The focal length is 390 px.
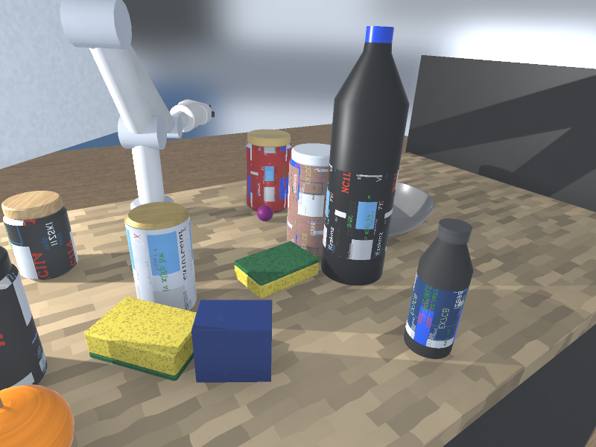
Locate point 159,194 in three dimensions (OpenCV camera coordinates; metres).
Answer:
(-0.229, -0.048, 0.649)

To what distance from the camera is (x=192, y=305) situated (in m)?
0.460

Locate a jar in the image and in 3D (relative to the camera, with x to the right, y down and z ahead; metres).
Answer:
(39,235), at (-0.314, 0.014, 0.475)

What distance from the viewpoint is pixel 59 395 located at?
0.290m

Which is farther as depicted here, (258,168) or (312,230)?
(258,168)

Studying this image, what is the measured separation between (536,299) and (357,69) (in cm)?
37.4

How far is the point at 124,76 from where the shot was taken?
1.645ft

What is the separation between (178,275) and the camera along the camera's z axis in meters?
0.425

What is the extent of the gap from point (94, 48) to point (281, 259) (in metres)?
0.342

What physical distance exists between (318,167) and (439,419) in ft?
1.074

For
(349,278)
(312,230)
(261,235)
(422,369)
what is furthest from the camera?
(261,235)

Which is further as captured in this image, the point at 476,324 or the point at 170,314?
the point at 476,324

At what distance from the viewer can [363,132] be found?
437 millimetres

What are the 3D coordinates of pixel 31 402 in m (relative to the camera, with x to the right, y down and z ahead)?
(-0.183, 0.123, 0.268)

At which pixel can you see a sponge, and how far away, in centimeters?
[276, 268], 50.5 centimeters

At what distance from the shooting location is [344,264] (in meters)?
0.513

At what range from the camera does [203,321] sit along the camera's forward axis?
0.350m

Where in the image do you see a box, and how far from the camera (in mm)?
[232, 341], 348 mm

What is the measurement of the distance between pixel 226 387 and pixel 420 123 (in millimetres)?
951

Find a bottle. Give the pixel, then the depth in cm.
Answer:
[364, 163], 45.1 cm

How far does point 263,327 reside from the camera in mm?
347
